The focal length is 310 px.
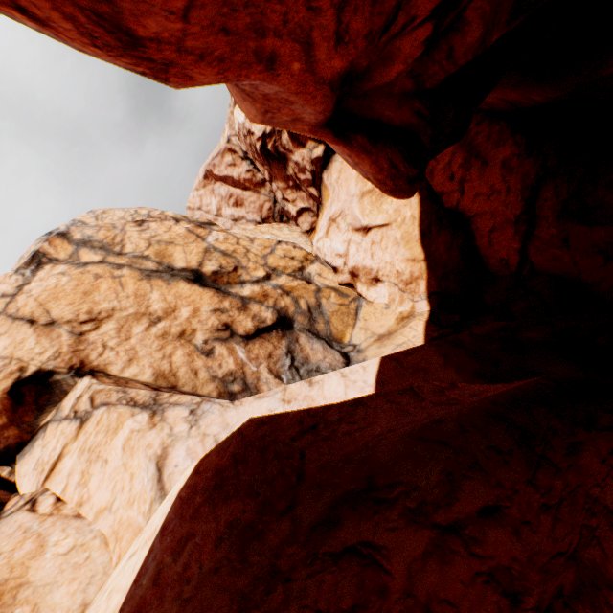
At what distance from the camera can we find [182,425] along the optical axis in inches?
336

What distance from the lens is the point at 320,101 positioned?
445 centimetres

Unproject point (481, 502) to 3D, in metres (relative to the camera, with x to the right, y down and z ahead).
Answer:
(0.72, 0.81, 1.26)

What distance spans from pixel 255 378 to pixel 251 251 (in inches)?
323

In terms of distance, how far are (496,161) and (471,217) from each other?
249cm

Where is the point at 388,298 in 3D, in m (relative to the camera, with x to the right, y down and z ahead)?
(4.38, -0.44, 16.39)

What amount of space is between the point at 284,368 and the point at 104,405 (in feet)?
24.4

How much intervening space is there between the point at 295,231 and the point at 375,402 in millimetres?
30168

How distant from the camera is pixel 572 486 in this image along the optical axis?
139cm

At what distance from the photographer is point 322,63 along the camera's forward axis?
3.61 metres

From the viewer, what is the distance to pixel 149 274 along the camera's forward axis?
15.8m

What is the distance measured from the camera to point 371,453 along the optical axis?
1.46 metres

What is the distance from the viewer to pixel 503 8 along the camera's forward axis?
3.56m

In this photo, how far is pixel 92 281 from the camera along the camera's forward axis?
1470 cm

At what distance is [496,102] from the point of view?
1101 centimetres

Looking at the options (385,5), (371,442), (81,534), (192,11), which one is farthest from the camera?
(81,534)

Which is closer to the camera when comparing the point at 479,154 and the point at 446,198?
the point at 479,154

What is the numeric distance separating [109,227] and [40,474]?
42.1 feet

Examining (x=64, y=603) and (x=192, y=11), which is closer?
(x=192, y=11)

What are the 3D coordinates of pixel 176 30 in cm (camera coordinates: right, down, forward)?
(-95, -202, 224)

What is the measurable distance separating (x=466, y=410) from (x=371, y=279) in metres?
15.9

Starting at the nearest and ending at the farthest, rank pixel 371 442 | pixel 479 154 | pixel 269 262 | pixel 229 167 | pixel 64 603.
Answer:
1. pixel 371 442
2. pixel 64 603
3. pixel 479 154
4. pixel 269 262
5. pixel 229 167

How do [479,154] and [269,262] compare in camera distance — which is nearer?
[479,154]
